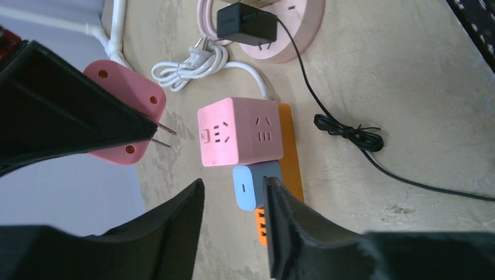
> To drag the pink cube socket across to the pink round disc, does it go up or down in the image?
Up
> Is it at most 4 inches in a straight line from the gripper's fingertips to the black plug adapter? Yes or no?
No
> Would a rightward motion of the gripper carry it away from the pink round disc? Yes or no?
No
